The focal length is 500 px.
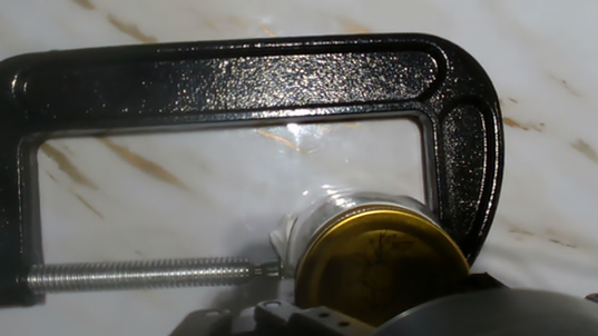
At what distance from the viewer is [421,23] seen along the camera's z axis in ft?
0.964

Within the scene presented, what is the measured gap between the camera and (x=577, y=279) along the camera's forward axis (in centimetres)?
29.6

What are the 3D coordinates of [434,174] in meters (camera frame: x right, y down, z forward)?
(0.076, 0.003, 0.281)

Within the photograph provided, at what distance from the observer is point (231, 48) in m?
0.276

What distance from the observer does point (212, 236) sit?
287 mm

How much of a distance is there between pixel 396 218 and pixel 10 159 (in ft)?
0.668

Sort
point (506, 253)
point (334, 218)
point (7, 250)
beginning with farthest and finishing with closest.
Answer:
point (506, 253), point (7, 250), point (334, 218)

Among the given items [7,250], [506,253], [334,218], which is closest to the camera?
[334,218]

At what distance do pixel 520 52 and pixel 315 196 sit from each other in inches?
5.75

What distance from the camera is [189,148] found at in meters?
0.287

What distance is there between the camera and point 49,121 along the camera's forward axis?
27.1cm

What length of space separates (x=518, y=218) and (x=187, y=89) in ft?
0.667

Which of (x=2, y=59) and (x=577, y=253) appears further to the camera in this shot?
(x=577, y=253)

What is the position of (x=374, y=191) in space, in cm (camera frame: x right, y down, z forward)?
(4.4, 1.4, 29.2)

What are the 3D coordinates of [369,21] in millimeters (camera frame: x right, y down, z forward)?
(41, -85, 292)

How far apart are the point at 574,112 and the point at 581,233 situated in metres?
0.071

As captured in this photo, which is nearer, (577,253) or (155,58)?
(155,58)

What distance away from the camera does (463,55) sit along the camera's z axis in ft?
0.924

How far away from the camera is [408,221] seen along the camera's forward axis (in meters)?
0.209

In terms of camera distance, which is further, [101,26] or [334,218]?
[101,26]

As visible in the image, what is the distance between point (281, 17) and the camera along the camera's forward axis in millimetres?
290

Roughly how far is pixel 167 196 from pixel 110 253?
45mm

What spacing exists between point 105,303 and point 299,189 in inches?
4.96
